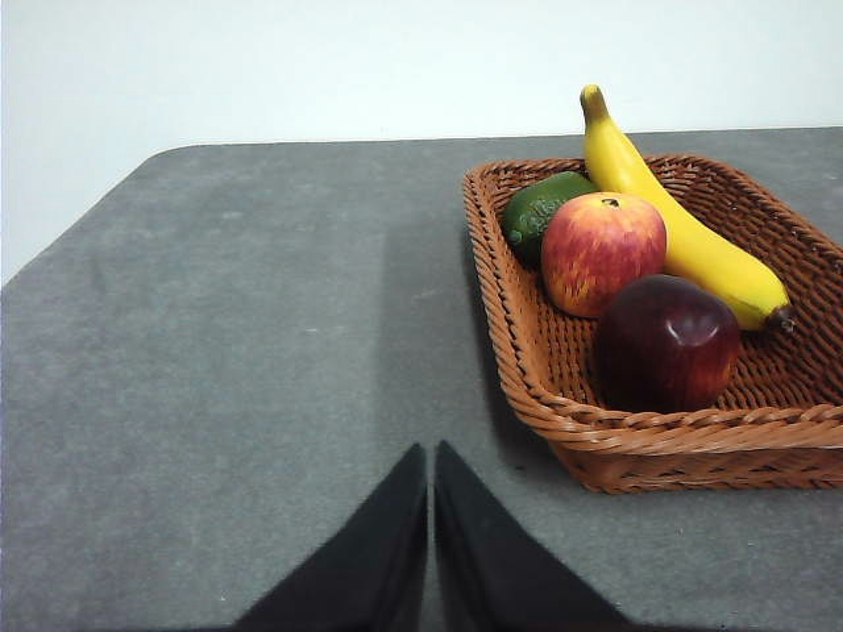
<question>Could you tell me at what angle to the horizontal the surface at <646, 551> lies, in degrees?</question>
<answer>0</answer>
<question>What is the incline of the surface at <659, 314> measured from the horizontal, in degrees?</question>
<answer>38</answer>
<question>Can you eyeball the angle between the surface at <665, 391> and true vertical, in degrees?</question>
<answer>2</answer>
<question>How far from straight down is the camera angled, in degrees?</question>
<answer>57</answer>
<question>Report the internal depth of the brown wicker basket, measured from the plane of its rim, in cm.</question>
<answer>5.2</answer>
